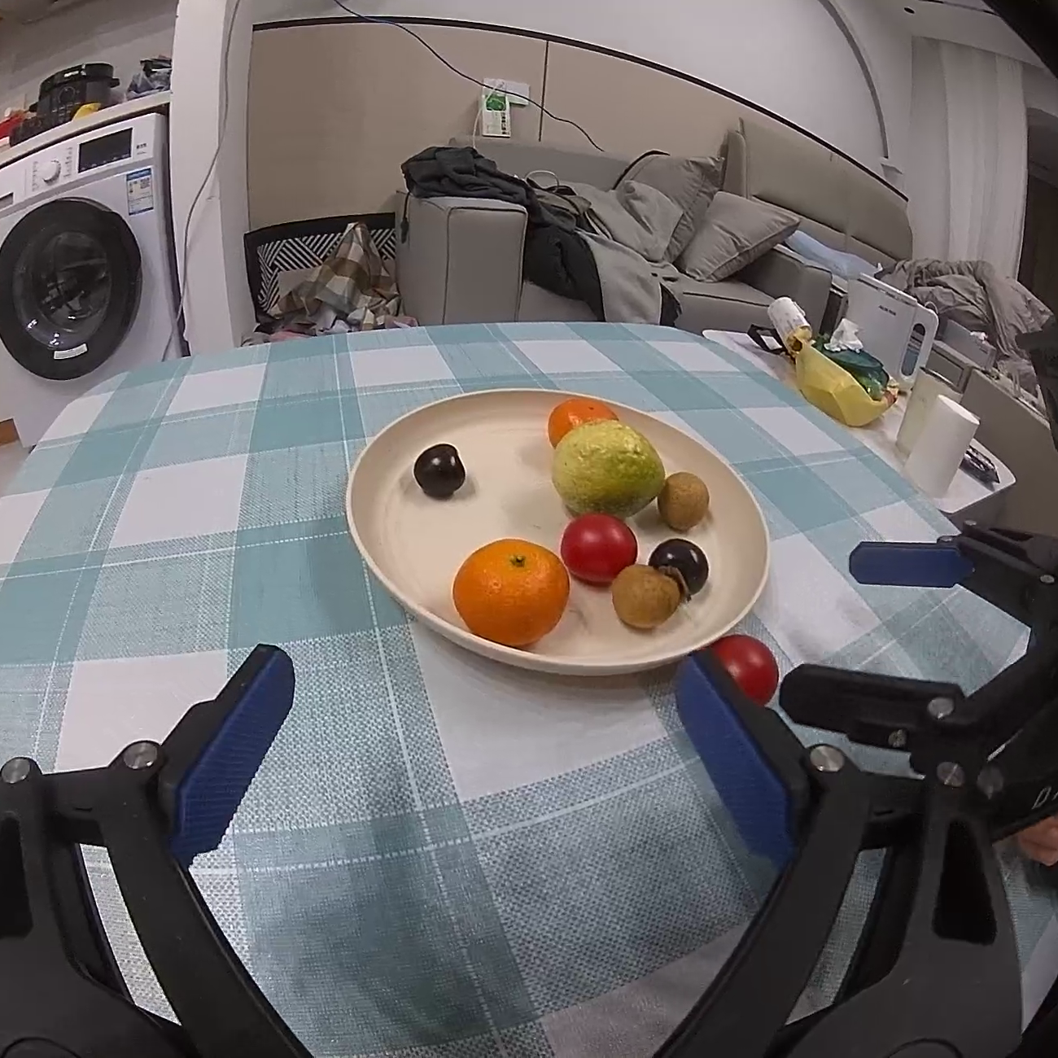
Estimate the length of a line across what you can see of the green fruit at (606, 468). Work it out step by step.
Real size ≈ 5.9 cm
Edges: (552, 465), (666, 472)
Size in pixels = √((666 − 552)² + (472 − 465)²) = 114 px
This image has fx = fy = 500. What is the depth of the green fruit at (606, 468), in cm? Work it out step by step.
Distance from the camera = focal length × real size / size in pixels = 500 × 5.9 / 114 = 25.9 cm
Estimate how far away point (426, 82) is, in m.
1.225
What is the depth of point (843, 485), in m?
0.340
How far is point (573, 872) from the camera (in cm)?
13.2
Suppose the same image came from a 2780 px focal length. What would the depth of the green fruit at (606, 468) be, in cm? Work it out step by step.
Distance from the camera = focal length × real size / size in pixels = 2780 × 5.9 / 114 = 143.9 cm
